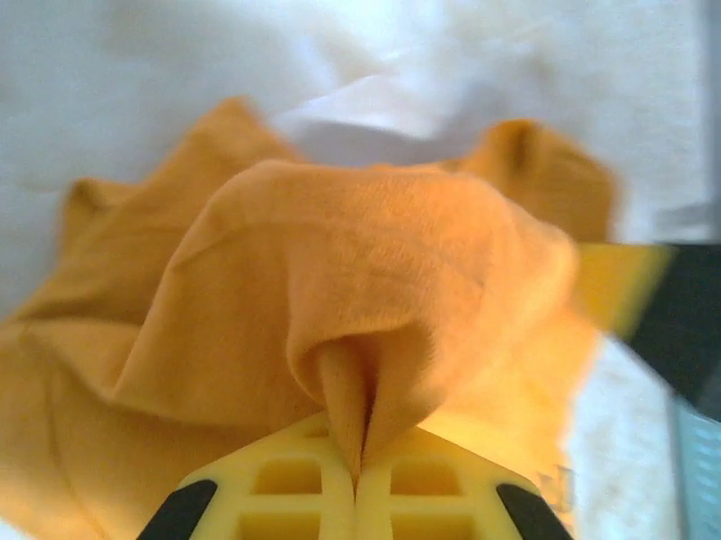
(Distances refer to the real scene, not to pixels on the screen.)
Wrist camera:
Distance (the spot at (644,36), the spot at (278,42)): 37.7 centimetres
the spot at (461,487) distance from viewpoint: 6.5 centimetres
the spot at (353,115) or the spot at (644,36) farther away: The spot at (644,36)
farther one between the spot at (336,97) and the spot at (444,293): The spot at (336,97)
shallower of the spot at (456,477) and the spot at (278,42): The spot at (456,477)
